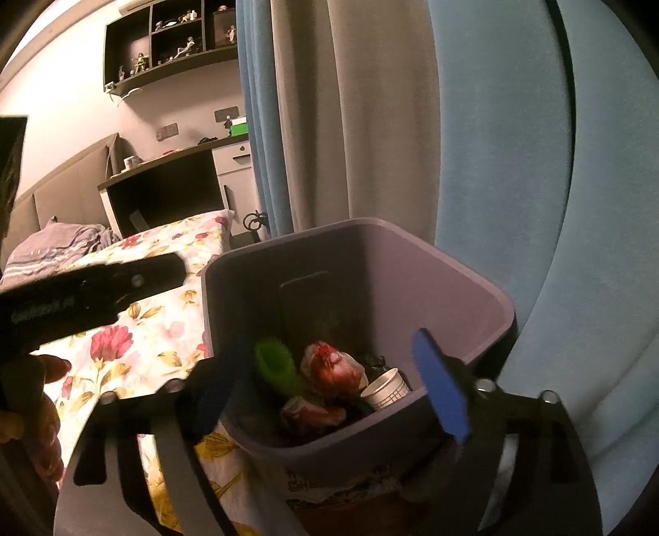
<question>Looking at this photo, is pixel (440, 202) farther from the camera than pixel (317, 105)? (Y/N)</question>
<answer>N.</answer>
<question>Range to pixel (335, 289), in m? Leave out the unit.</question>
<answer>0.358</answer>
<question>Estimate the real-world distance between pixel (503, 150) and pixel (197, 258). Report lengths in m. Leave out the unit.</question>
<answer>0.400</answer>
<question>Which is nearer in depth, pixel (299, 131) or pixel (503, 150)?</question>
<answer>pixel (503, 150)</answer>
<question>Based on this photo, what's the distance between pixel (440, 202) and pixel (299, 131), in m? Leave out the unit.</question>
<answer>0.228</answer>
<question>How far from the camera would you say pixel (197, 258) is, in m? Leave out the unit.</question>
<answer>0.355</answer>
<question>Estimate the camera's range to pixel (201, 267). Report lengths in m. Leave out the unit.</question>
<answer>0.333</answer>
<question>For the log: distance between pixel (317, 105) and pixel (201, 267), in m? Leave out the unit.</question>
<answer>0.286</answer>
